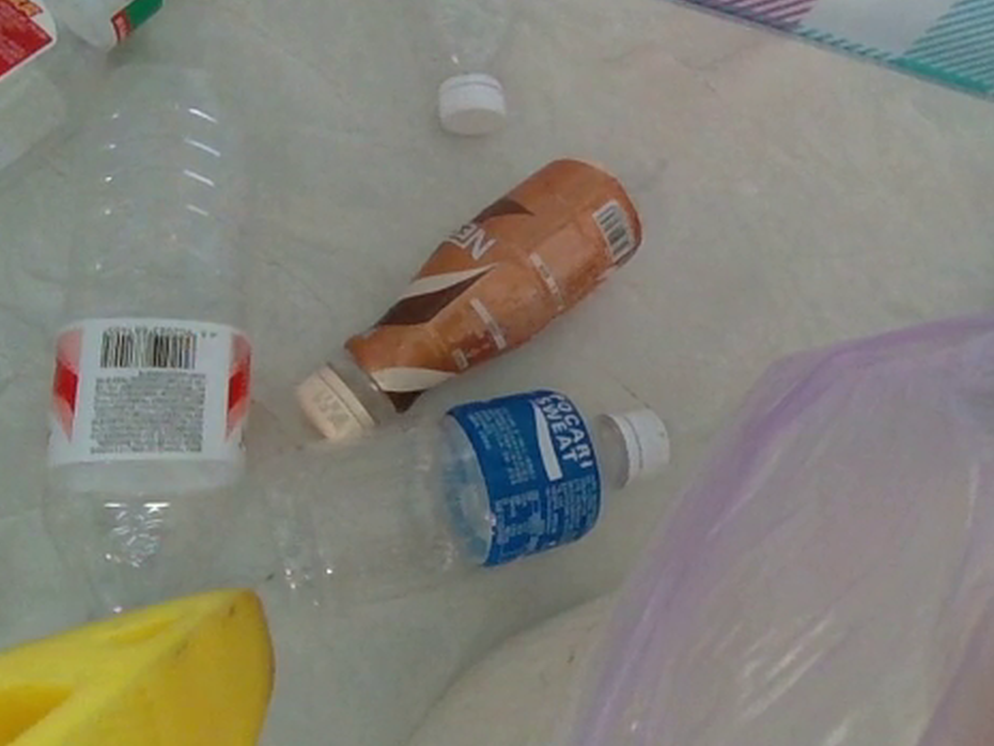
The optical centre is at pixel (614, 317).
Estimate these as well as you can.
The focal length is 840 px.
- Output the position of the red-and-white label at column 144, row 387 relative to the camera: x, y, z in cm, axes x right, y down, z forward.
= (-15.5, 2.3, 27.5)
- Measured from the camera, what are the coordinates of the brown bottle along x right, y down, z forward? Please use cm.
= (-2.9, -3.0, 35.4)
